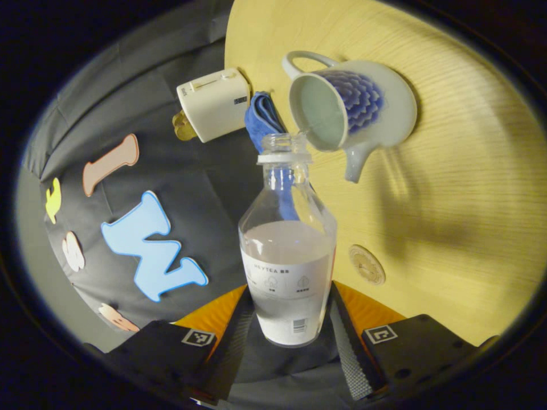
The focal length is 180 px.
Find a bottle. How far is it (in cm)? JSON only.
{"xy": [287, 256], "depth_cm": 9.0}
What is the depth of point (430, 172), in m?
0.121
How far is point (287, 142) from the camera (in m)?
0.096
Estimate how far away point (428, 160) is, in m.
0.116
